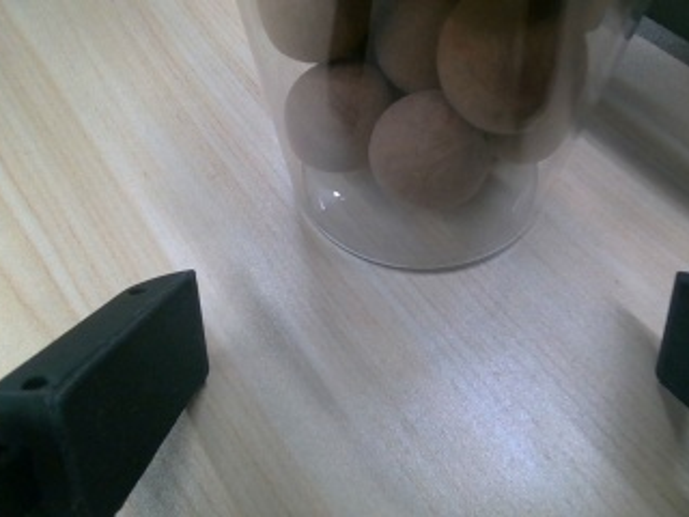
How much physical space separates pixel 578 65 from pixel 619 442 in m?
0.091

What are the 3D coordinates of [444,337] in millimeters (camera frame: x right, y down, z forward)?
(28, 22, 128)

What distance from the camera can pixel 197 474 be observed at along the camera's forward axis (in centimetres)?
11.8

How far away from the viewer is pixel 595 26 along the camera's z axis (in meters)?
0.075

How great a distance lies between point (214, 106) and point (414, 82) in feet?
0.352

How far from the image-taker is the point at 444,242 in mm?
127

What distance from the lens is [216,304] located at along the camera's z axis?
0.139m

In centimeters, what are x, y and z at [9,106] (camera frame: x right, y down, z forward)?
(-11.9, -5.5, 17.9)

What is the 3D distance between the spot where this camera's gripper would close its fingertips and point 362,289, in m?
0.029

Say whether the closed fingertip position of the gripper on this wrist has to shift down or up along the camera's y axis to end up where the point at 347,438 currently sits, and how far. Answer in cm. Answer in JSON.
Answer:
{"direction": "down", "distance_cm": 3.9}

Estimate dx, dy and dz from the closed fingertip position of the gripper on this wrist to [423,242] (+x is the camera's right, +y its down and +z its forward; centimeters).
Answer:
(0.2, -1.1, 1.6)

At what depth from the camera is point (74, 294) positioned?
143 millimetres

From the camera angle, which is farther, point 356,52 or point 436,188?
point 436,188

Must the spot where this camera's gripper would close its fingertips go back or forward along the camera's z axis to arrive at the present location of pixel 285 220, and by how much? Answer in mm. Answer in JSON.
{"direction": "forward", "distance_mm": 38}

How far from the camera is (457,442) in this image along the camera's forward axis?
0.380ft

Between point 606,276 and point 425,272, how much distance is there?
0.053m

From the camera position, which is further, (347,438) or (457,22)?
(347,438)

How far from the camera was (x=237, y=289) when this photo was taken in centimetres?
14.0

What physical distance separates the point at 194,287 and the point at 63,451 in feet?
0.125

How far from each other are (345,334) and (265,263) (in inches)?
1.30

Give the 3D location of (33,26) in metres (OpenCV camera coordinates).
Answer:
(-0.124, -0.093, 0.200)

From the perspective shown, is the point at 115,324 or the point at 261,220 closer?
the point at 115,324

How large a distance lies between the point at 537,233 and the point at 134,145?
13.7 cm

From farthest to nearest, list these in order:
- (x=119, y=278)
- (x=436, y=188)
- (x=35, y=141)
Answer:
(x=35, y=141)
(x=119, y=278)
(x=436, y=188)

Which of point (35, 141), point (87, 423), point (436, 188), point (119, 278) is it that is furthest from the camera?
point (35, 141)

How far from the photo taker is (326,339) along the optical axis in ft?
0.430

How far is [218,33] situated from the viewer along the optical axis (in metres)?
0.191
